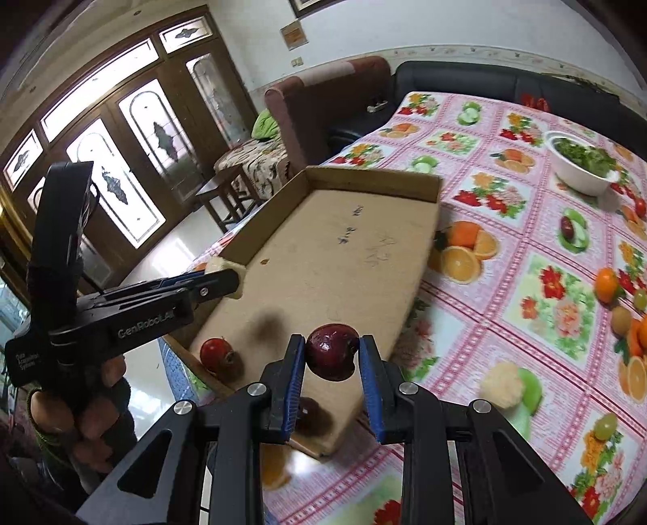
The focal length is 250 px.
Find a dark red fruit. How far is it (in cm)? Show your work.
Position in the image: (333, 353)
Opposite edges: (325, 380), (336, 323)
Span in the image = √((336 - 325)² + (380 - 323)²) = 58 px
True span ≈ 2.9 cm
Distance = focal length · true span / span in the image = 250 · 2.9 / 58 = 12.5 cm
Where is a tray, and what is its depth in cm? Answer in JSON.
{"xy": [344, 262], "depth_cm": 25.4}
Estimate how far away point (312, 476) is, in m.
0.135
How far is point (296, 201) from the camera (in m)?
0.350
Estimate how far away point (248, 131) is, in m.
2.827
